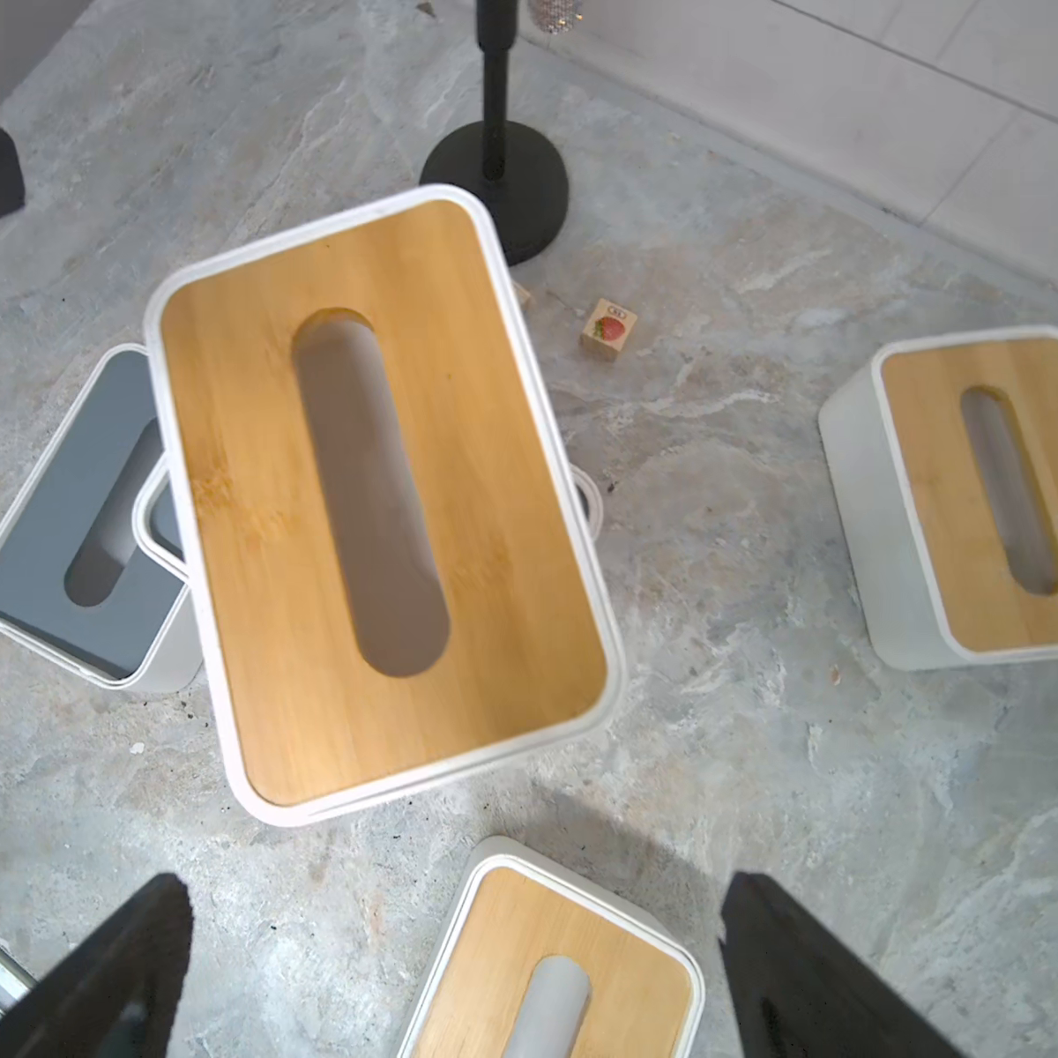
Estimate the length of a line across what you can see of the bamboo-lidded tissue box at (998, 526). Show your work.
Physical span ~ 18.5 cm
Opposite edges: (951, 334), (1031, 660)
Apparent span = sqrt((1031 - 951)**2 + (660 - 334)**2) = 336 px
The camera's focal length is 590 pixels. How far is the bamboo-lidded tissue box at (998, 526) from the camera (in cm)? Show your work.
Distance = focal length * physical span / apparent span = 590 * 18.5 / 336 = 32.5 cm
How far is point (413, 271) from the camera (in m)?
0.20
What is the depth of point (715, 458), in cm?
41.4
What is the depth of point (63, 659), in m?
0.34
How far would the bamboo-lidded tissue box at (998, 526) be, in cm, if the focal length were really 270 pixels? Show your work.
Distance = focal length * physical span / apparent span = 270 * 18.5 / 336 = 14.9 cm
